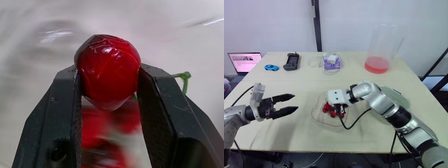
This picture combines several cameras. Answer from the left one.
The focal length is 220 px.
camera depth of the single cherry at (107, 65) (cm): 8
